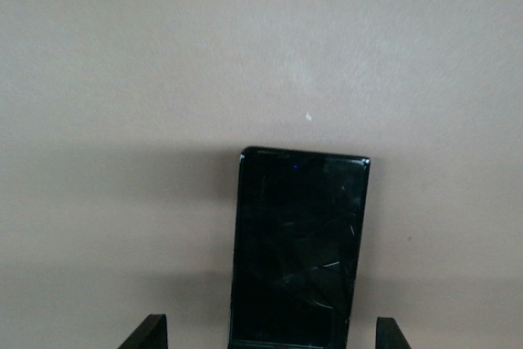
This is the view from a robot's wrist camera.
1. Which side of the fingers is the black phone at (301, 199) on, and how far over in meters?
0.014 metres right, more or less.
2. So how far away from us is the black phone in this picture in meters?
About 0.193 metres.
